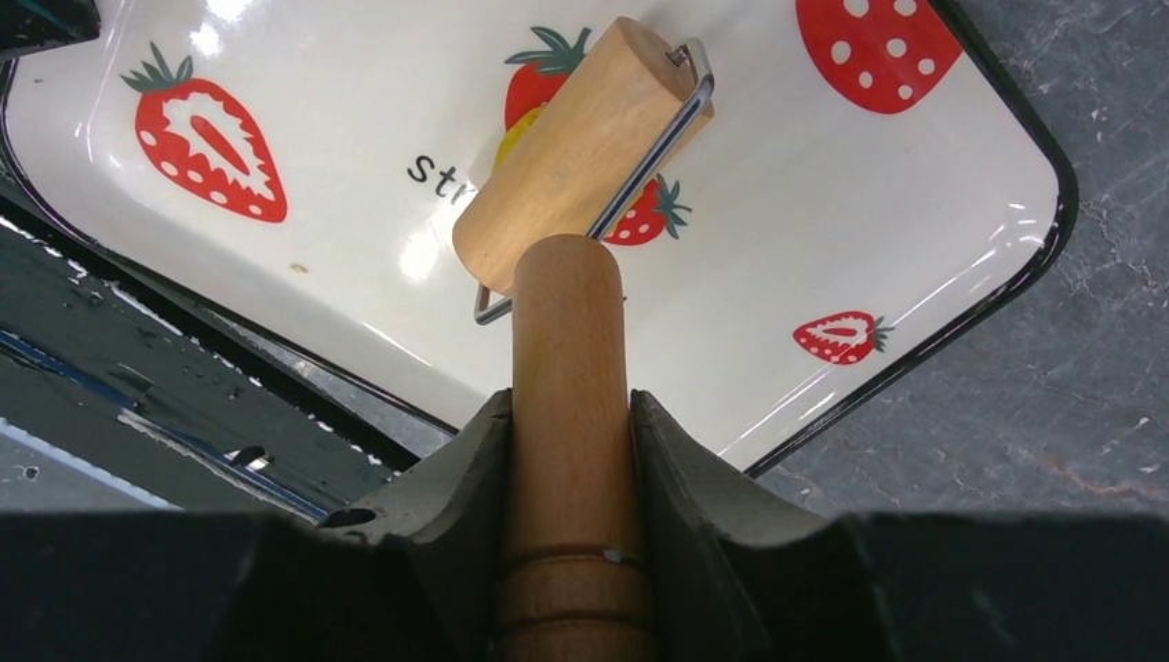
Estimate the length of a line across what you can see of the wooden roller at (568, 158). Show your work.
Physical size ≈ 3.2 cm
Edges: (530, 128), (614, 194)
Size in the image = √((614 - 530)² + (194 - 128)²) = 107 px
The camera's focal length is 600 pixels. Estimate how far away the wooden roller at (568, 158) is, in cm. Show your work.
Depth = focal length · physical size / size in the image = 600 · 3.2 / 107 = 17.9 cm
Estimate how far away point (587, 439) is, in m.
0.107
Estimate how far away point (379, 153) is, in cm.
22.8
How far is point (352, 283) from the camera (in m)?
0.261
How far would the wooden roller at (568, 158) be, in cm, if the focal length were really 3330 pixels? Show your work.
Depth = focal length · physical size / size in the image = 3330 · 3.2 / 107 = 99.6 cm
